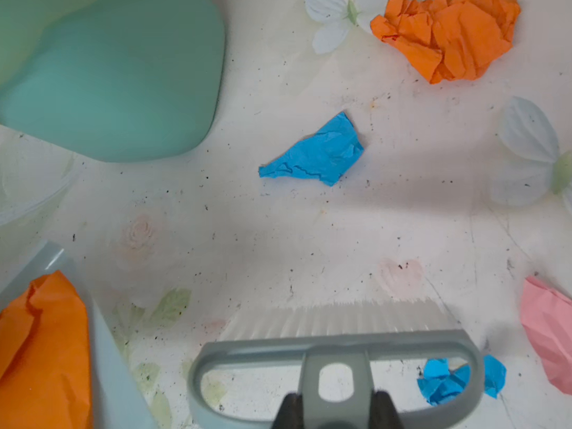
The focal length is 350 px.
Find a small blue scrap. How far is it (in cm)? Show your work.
Pixel: (320, 156)
Opposite edges: (300, 141), (331, 186)
Size in the image = sqrt((331 - 300)^2 + (186 - 141)^2) = 55 px
Real size ≈ 5.0 cm
Distance = focal length * real size / size in the image = 350 * 5.0 / 55 = 31.8 cm
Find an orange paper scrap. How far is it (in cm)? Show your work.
Pixel: (457, 33)
Opposite edges: (393, 46), (515, 20)
Size in the image = sqrt((515 - 393)^2 + (46 - 20)^2) = 125 px
Real size ≈ 9.7 cm
Distance = focal length * real size / size in the image = 350 * 9.7 / 125 = 27.2 cm
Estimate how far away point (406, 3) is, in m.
0.313
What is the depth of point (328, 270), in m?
0.297
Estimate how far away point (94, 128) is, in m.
0.315
